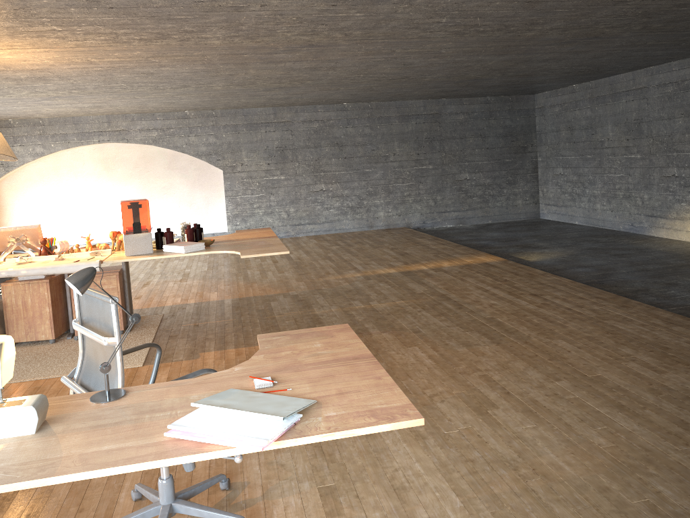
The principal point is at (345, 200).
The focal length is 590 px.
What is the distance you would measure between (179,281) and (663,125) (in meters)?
7.32

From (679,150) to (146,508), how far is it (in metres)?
8.65

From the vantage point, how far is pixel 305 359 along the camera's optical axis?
81.1 inches

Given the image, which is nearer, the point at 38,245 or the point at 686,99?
the point at 38,245

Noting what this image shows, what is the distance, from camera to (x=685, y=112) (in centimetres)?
844

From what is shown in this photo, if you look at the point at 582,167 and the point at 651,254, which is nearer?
the point at 651,254

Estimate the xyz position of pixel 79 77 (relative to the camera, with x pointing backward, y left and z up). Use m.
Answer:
(-6.56, 2.93, 1.36)

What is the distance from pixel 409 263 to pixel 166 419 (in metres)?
6.39

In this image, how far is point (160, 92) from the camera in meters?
8.23

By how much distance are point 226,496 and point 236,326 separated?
281 centimetres

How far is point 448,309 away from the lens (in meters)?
5.40

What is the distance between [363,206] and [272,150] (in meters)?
2.10

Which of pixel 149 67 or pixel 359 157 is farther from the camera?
pixel 359 157

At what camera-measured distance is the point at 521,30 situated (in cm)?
556

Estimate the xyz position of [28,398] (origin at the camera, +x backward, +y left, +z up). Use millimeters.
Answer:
(-1653, 879, -547)

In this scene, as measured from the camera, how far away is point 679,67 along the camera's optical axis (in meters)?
8.48

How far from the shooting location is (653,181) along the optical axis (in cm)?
918

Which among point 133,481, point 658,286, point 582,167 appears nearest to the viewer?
point 133,481

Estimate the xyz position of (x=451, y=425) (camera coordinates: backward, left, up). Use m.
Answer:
(-3.11, -0.55, -1.17)

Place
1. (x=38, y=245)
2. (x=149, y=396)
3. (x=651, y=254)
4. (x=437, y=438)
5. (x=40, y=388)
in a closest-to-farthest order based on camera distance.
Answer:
(x=149, y=396) < (x=437, y=438) < (x=40, y=388) < (x=38, y=245) < (x=651, y=254)

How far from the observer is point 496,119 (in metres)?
12.3

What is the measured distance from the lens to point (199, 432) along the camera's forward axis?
149 cm

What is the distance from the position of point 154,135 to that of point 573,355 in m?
8.84
